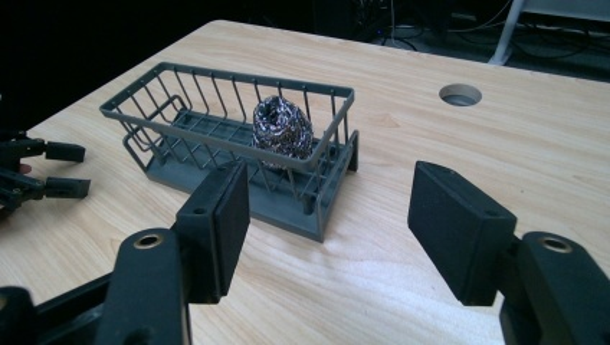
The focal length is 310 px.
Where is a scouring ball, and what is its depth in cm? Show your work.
Location: (282, 132)
Opposite edges: (253, 127), (311, 127)
Apparent size = 311 − 253 = 58 px
Physical size ≈ 4.9 cm
Distance from the camera = focal length × physical size / apparent size = 310 × 4.9 / 58 = 26.2 cm
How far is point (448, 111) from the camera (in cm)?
37.6
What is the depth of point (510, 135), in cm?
33.6
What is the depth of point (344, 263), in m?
0.266
